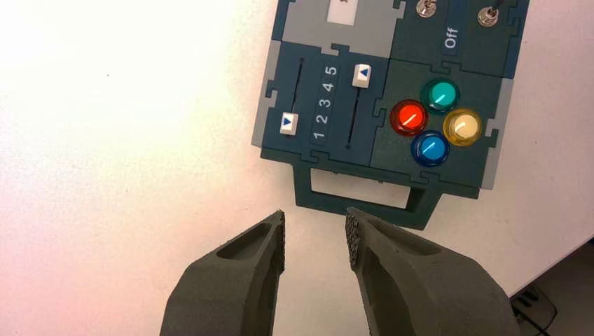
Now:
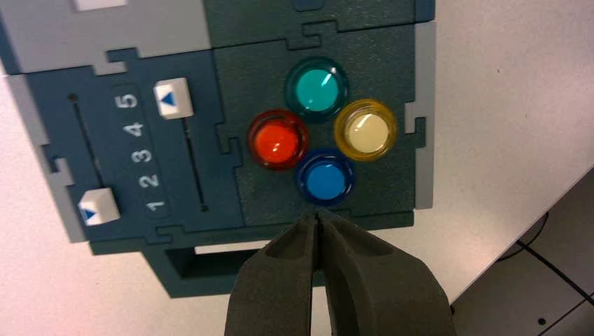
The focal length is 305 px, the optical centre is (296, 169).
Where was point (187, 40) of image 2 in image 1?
[378, 50]
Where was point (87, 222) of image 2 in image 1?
[280, 128]
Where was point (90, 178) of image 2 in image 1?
[287, 107]
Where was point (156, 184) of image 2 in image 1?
[325, 122]
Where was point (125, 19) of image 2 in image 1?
[349, 31]
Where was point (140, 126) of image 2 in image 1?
[332, 86]
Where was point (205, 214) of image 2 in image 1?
[347, 150]
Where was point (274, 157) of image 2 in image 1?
[407, 124]
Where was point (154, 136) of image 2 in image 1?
[337, 94]
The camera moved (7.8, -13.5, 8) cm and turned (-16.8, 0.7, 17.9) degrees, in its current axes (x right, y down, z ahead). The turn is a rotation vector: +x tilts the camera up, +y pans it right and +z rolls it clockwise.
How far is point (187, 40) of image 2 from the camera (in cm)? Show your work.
In image 1: (378, 50)
Lens distortion: small
Without the rotation = (378, 50) rotated by (16.8, -0.7, -17.9) degrees = (326, -93)
Shift in x = 326 − 187 = 139 px
Pixels from centre = 326 − 296 = 30 px
Depth = (focal length × move right − pixels from centre × move ahead) / shift = (305 × 7.8 − 30 × 8) / 139 = (2379 − 240) / 139 = 2139 / 139 = 15.4 cm
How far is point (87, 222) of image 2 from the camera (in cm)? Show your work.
In image 1: (280, 128)
Lens distortion: small
Without the rotation = (280, 128) rotated by (16.8, -0.7, -17.9) degrees = (247, 40)
Shift in y = 40 − 222 = -182 px
Pixels from centre = 40 − 169 = -129 px
Depth = (focal length × move down − pixels from centre × move ahead) / shift = (305 × (-13.5) − (-129) × 8) / (-182) = (-4117.5 − (-1032)) / (-182) = -3085.5 / (-182) = 17.0 cm
